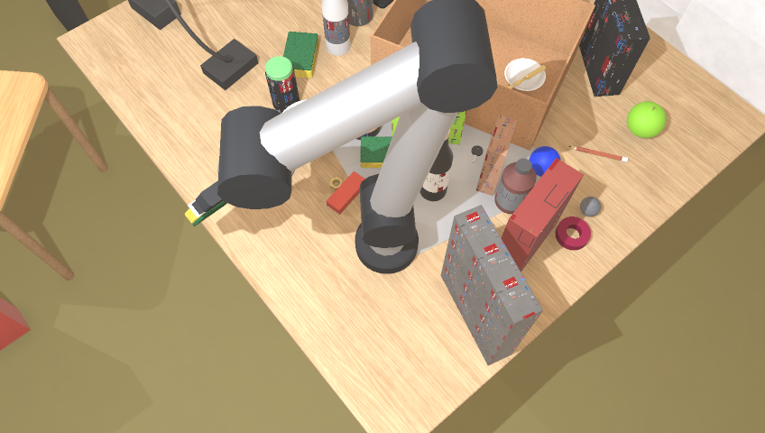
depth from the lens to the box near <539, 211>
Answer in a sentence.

The depth of the box near <539, 211> is 1.14 m.

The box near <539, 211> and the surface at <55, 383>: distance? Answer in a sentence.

The actual distance between the box near <539, 211> and the surface at <55, 383> is close to 1.46 m.

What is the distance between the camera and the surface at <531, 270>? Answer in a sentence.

Relative to the camera, the surface at <531, 270> sits at a depth of 1.32 m.

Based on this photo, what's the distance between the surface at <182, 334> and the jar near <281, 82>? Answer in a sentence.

The surface at <182, 334> and the jar near <281, 82> sit about 0.88 m from each other.

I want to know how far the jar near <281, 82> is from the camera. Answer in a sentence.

The camera sees the jar near <281, 82> at a depth of 1.39 m.

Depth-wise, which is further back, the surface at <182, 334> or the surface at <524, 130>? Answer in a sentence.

As for the surface at <182, 334> and the surface at <524, 130>, the farther away is the surface at <182, 334>.

